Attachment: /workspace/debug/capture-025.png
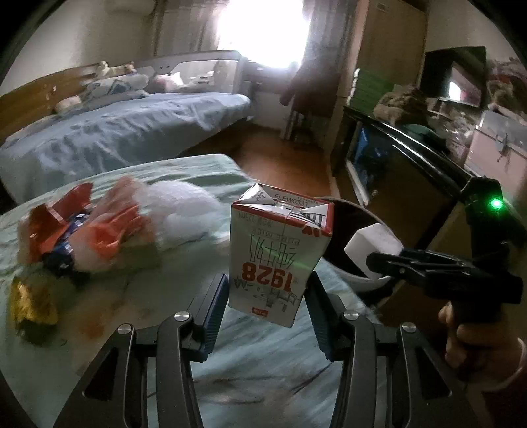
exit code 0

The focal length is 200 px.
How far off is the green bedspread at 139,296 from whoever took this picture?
16.6 centimetres or so.
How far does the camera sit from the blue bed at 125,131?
That's 49.3 centimetres.
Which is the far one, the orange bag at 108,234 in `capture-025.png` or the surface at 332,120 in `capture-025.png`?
The farther one is the surface at 332,120 in `capture-025.png`.
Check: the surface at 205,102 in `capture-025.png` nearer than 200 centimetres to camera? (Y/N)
Y
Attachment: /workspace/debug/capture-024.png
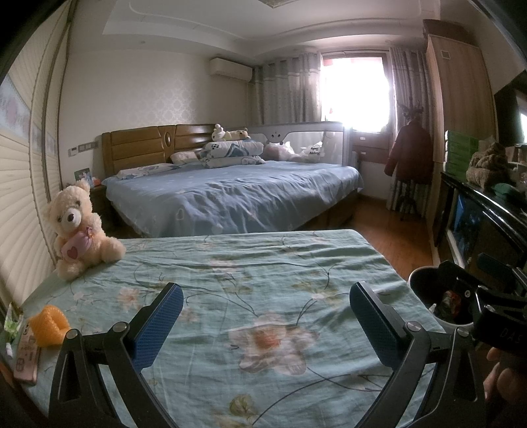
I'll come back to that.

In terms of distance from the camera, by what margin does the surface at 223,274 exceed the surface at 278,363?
I'd say 16.7 centimetres.
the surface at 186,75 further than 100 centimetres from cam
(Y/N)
Y
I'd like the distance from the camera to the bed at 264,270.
Depth: 38.7 centimetres.
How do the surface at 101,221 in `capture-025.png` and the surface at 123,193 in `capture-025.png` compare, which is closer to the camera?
The surface at 101,221 in `capture-025.png` is the nearer one.
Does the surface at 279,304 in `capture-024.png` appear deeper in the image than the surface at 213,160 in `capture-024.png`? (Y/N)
N
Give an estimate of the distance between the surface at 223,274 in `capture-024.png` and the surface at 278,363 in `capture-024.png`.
Straight line: 20.7 centimetres.
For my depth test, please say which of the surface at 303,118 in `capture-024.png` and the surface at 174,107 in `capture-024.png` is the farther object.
the surface at 303,118 in `capture-024.png`
